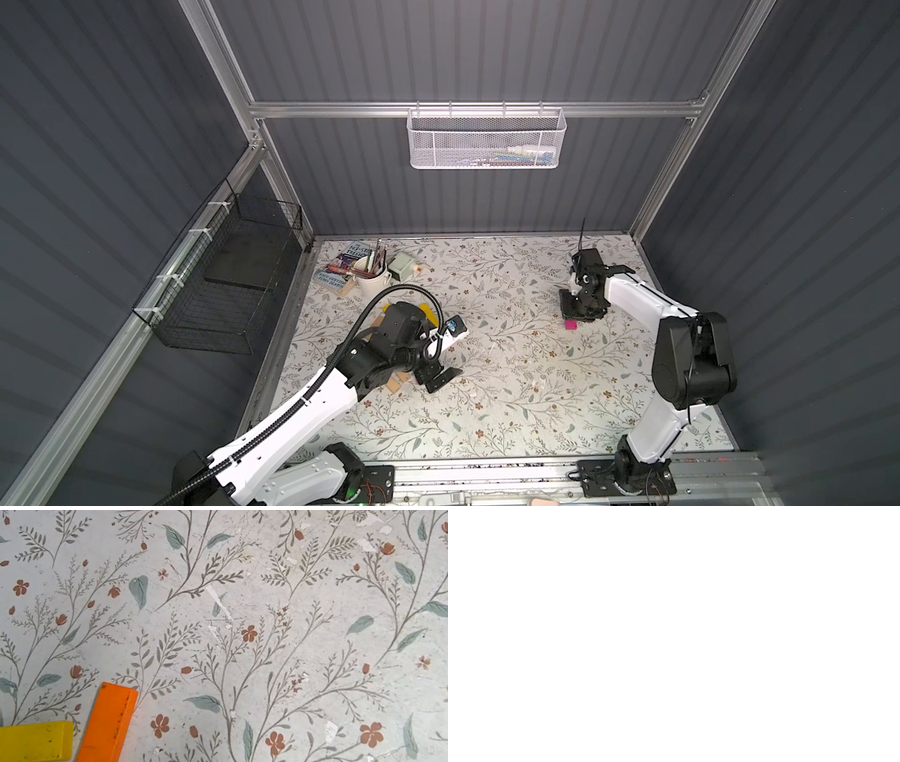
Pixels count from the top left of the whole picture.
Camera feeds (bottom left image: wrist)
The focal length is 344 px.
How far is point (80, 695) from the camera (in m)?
0.30
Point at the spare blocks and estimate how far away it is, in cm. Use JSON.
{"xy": [99, 748], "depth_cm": 27.2}
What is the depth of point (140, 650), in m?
0.31
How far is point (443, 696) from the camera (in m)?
0.26
